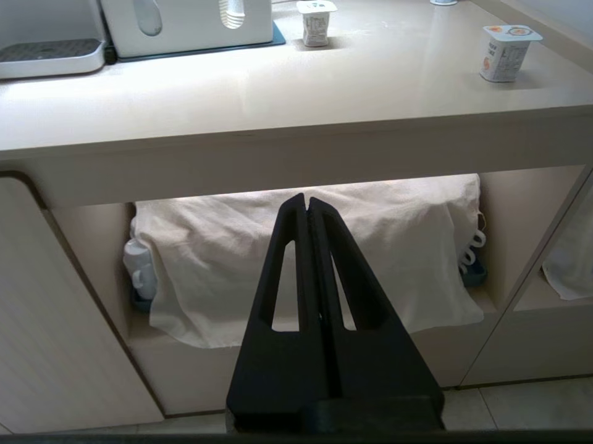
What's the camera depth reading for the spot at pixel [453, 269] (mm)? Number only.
857

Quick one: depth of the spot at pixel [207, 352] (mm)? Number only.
868

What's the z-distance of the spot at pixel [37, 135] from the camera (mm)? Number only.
500

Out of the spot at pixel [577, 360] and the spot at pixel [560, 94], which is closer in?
spot at pixel [560, 94]

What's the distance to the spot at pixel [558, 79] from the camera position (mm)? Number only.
601

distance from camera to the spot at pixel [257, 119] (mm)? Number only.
522

